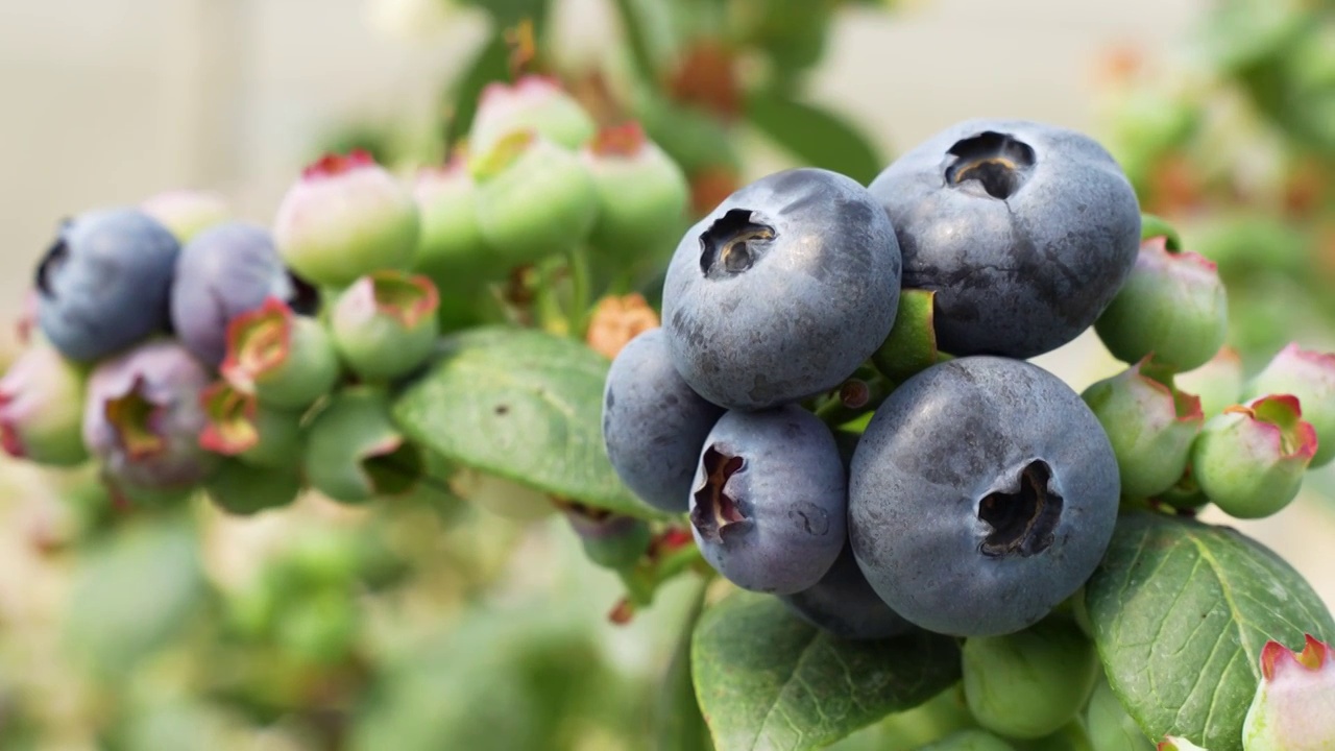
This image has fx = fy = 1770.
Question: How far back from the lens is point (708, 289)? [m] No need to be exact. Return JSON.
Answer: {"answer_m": 0.11}

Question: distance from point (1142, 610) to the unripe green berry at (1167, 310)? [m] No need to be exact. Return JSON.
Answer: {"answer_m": 0.02}

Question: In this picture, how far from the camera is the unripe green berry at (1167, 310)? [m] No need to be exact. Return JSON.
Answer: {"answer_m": 0.12}

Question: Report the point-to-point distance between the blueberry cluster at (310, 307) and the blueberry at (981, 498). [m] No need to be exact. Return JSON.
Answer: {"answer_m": 0.06}

